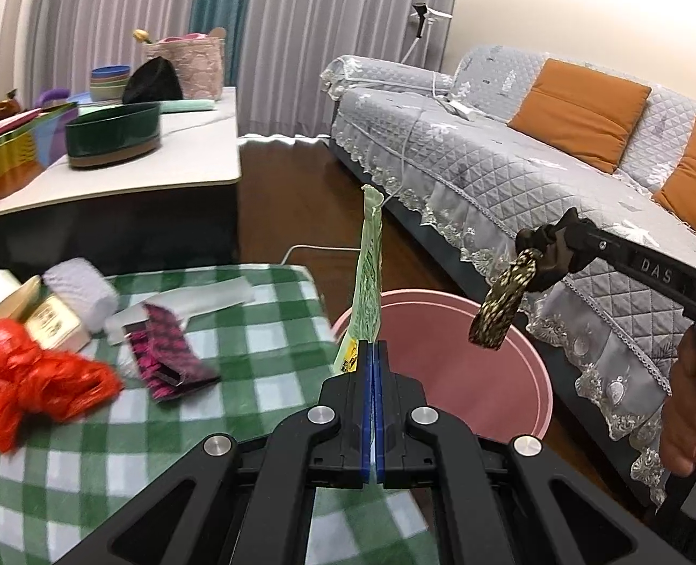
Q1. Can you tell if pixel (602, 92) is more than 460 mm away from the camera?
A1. yep

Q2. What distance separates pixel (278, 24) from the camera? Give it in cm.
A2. Close to 154.3 cm.

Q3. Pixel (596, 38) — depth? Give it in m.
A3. Pixel (596, 38) sits about 0.797 m away.

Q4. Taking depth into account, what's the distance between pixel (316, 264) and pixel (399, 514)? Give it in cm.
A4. Approximately 77.3 cm.

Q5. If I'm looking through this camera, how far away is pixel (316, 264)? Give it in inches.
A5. Looks like 35.7 in.

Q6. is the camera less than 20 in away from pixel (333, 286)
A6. nope

